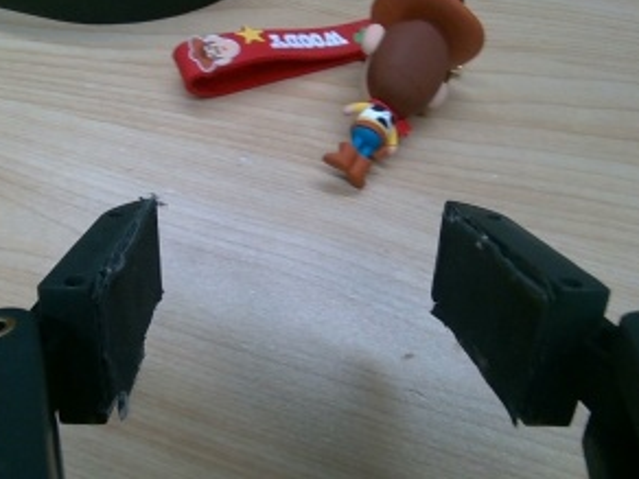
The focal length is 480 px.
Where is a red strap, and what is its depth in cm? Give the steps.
Pixel: (230, 62)
Opposite edges: (269, 28), (279, 80)
Apparent size = √((279 - 269)² + (80 - 28)²) = 53 px
Real size ≈ 1.9 cm
Depth = focal length × real size / apparent size = 480 × 1.9 / 53 = 17.2 cm
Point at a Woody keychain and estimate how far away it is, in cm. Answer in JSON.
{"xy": [416, 38], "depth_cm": 15.3}
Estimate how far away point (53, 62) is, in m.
0.184
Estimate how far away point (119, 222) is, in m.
0.088
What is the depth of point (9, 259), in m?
0.138
